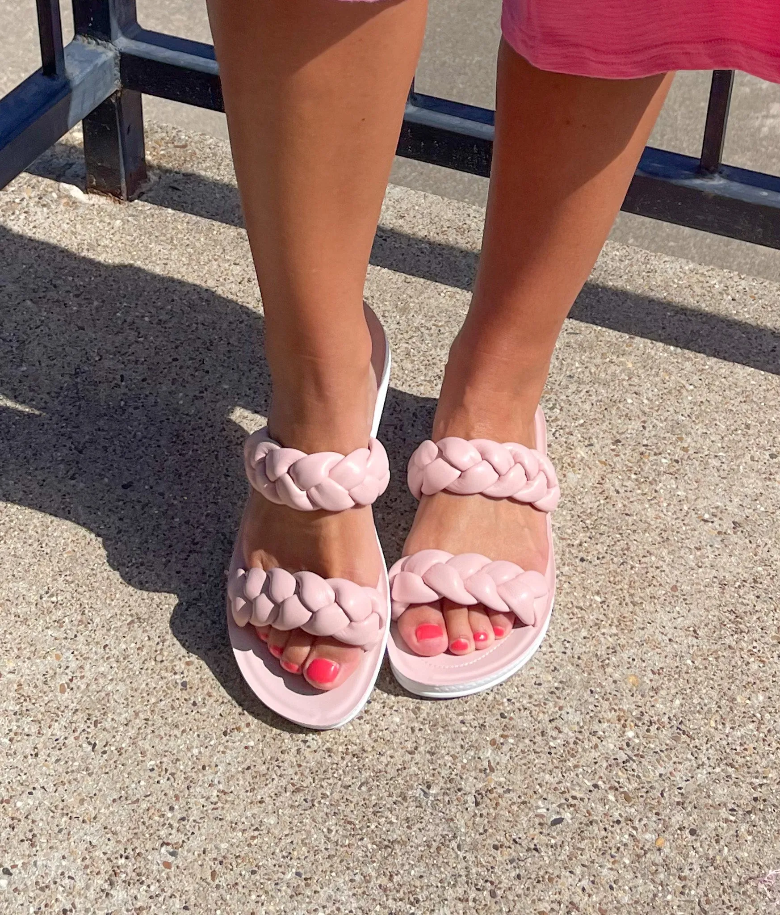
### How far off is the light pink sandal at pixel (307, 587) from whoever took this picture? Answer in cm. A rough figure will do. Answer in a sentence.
Looking through the camera, the light pink sandal at pixel (307, 587) is about 92 cm away.

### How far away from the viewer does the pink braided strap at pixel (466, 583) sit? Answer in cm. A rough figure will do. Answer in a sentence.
From the lens, the pink braided strap at pixel (466, 583) is about 94 cm away.

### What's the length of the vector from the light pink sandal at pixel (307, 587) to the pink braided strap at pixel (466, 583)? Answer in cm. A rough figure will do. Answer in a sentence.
Taking depth into account, the light pink sandal at pixel (307, 587) and the pink braided strap at pixel (466, 583) are 10 cm apart.

